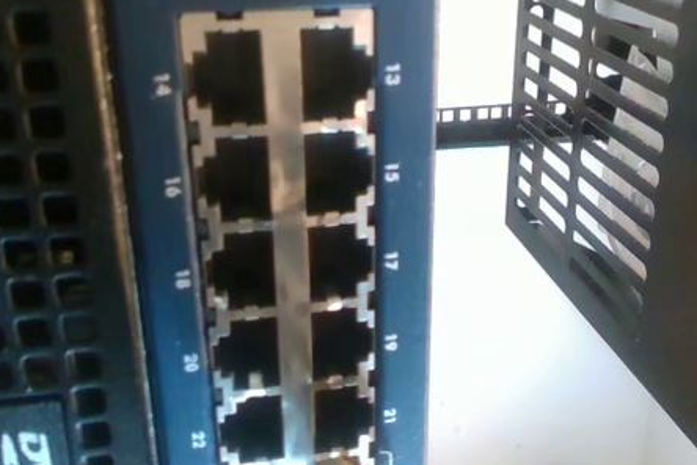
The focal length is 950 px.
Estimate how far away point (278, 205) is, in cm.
13.8
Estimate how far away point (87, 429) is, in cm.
13.6
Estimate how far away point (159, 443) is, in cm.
15.0
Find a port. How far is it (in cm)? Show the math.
Location: (240, 270)
Endpoints: (240, 234), (240, 308)
Size in the image = 308 - 234 = 74 px
Real size ≈ 1.1 cm
Depth = focal length * real size / size in the image = 950 * 1.1 / 74 = 14.1 cm
